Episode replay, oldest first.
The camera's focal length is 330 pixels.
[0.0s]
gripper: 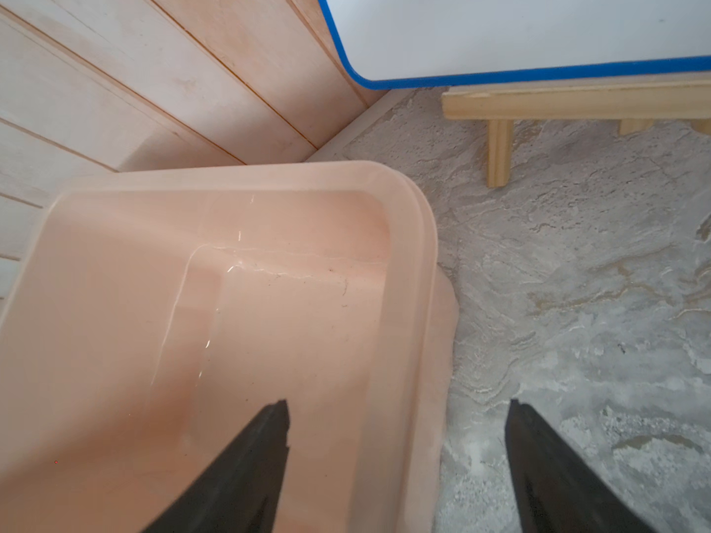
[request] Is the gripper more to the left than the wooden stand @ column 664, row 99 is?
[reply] Yep.
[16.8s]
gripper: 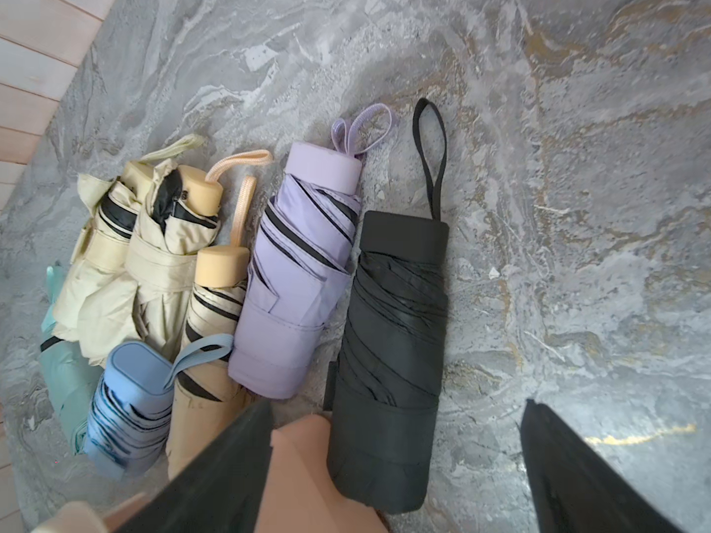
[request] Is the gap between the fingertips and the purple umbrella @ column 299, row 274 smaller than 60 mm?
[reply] Nope.
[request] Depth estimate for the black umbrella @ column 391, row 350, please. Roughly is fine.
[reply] Around 187 mm.
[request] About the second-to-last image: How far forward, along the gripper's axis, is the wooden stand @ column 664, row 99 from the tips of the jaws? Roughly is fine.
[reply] Around 88 mm.
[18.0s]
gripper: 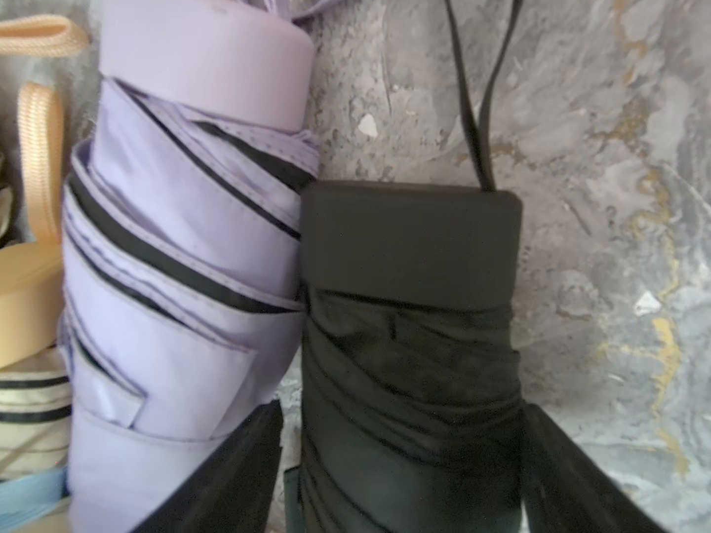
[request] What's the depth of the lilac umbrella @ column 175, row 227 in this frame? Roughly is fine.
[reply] Around 83 mm.
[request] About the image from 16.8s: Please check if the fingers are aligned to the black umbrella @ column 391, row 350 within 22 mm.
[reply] Nope.
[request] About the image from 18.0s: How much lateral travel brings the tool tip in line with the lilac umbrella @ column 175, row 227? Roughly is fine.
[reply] Left by 57 mm.
